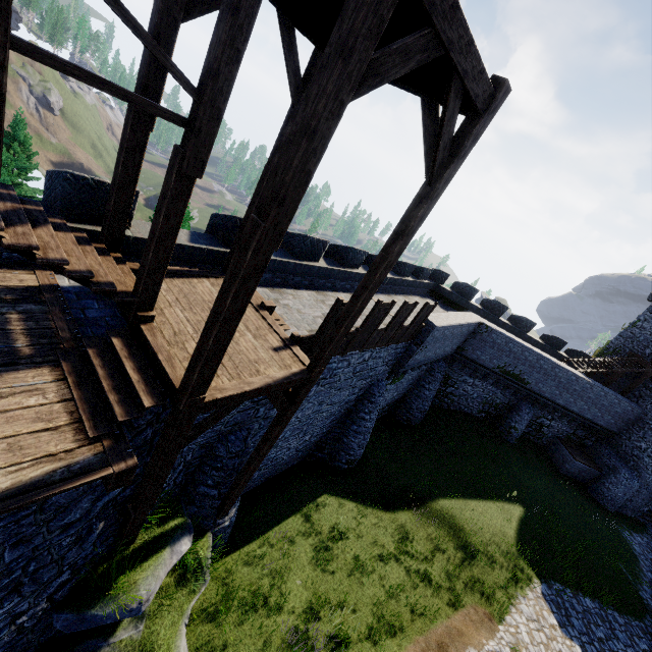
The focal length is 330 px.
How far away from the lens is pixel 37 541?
4816mm

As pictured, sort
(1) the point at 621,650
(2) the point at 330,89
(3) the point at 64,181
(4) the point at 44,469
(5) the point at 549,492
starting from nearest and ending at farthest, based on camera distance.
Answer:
(2) the point at 330,89
(4) the point at 44,469
(3) the point at 64,181
(1) the point at 621,650
(5) the point at 549,492

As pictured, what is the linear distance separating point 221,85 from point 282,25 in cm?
303

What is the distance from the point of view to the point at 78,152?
77.4m

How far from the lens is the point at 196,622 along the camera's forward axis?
28.6 ft

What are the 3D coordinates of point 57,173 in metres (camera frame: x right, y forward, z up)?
(-5.29, 6.42, 3.00)

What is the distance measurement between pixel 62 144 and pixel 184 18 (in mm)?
96338

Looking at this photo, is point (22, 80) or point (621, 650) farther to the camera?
point (22, 80)

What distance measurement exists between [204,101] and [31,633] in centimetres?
909

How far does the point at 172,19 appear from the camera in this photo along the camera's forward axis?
4.93 meters

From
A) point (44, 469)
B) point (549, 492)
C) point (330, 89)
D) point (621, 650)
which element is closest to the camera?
point (330, 89)

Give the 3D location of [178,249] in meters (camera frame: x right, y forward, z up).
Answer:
(-3.80, 8.41, 1.99)

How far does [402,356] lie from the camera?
15594 millimetres

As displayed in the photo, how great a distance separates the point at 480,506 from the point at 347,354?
13263mm

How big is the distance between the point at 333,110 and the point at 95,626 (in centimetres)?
937

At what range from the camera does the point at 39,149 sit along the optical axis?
223 ft

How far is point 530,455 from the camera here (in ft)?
80.8

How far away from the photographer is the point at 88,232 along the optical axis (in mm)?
6828

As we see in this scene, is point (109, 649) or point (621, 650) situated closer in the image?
point (109, 649)

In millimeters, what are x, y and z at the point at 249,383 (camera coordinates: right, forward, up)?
(-1407, 5965, -1053)

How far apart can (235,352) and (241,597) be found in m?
7.87

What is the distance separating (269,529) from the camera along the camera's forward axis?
12492mm

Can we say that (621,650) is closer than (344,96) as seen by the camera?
No
